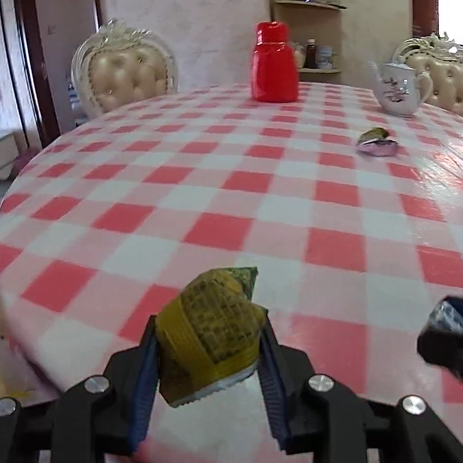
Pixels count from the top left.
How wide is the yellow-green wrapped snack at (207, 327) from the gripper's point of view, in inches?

About 1.4 inches, judging by the image.

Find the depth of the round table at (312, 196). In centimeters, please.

About 35.4 centimeters.

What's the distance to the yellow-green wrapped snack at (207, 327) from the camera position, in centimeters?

10.2 centimeters, roughly.

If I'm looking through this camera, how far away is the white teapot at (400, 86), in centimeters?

Depth: 64.9 centimeters.

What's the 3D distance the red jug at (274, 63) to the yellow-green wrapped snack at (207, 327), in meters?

Around 0.835 meters, point to point.

